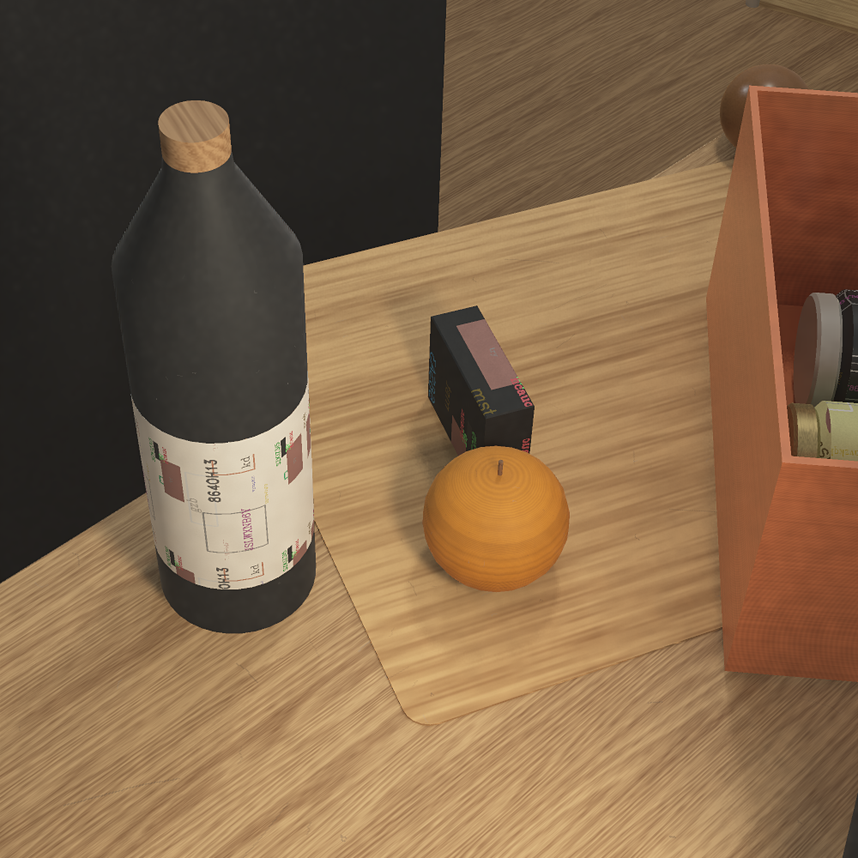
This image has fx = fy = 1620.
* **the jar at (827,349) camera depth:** 95.1 centimetres.
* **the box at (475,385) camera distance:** 92.4 centimetres.
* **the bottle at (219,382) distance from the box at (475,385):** 21.6 centimetres.
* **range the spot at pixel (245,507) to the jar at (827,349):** 36.3 centimetres.
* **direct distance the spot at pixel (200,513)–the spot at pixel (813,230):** 45.0 centimetres.
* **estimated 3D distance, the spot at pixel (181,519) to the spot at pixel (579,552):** 23.9 centimetres.
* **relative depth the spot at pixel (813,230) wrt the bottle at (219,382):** 28.2 centimetres.
